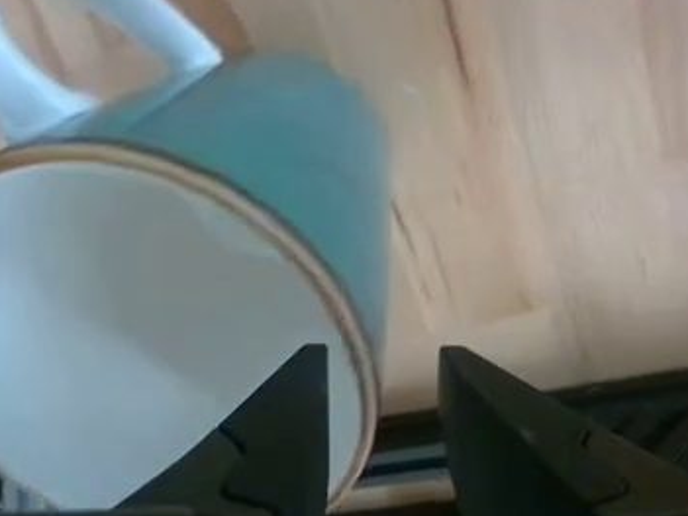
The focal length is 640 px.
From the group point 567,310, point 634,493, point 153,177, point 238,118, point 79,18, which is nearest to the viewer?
point 634,493

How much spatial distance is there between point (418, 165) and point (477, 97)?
0.03m

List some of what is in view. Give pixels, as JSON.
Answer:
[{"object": "mug", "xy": [147, 305]}]

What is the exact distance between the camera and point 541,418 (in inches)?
3.10

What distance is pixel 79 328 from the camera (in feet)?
0.43

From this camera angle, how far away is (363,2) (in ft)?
0.64

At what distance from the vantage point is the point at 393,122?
0.21 meters

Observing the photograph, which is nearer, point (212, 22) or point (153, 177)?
point (153, 177)

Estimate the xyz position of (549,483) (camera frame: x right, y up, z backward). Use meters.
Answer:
(0.022, -0.024, -0.067)

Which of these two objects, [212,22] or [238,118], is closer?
[238,118]

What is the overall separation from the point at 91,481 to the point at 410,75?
147 mm

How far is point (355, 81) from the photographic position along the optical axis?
8.16 inches

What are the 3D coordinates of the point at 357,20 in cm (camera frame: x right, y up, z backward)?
(0.4, 7.3, -19.8)

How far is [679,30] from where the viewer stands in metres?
0.18

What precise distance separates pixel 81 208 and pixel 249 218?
0.04m

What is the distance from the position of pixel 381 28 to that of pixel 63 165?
12.4cm

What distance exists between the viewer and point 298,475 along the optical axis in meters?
0.07

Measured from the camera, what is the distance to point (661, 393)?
0.763 ft
